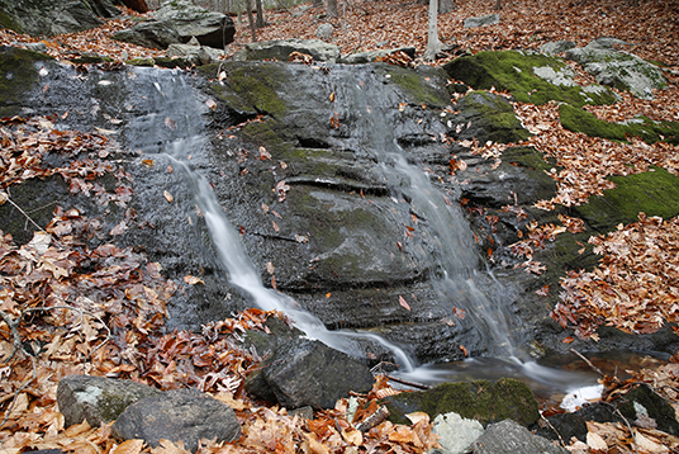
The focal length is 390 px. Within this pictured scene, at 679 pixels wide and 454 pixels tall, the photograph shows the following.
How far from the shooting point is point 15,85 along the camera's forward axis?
6.16m

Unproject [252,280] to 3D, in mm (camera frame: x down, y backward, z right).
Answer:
(744, -5351, -1199)

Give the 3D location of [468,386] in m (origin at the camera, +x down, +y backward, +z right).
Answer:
(1.41, -3.47, 1.14)

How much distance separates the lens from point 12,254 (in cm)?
400

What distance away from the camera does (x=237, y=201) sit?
611cm

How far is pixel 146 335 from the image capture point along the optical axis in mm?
3916

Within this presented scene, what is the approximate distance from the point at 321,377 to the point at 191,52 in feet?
35.9

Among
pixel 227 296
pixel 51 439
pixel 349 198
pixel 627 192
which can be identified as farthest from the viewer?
pixel 627 192

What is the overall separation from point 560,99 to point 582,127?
1.23 metres

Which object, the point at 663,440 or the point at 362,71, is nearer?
the point at 663,440

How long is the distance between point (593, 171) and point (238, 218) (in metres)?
7.50

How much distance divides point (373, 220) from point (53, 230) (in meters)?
4.37

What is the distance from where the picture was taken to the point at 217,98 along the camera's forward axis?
760 centimetres

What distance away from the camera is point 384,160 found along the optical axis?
313 inches

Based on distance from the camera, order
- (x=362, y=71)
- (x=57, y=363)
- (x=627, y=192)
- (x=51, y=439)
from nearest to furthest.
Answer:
(x=51, y=439) → (x=57, y=363) → (x=627, y=192) → (x=362, y=71)

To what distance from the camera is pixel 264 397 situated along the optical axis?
3.47m

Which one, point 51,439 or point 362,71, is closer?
point 51,439

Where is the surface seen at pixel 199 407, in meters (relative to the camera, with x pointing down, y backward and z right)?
(1.26, -2.69, -0.98)

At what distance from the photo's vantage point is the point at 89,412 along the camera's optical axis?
2.50m

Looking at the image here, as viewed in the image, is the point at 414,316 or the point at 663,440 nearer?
the point at 663,440

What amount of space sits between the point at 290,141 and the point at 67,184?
3616 millimetres

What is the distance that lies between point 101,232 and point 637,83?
14.8 metres

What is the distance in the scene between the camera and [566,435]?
3.36m
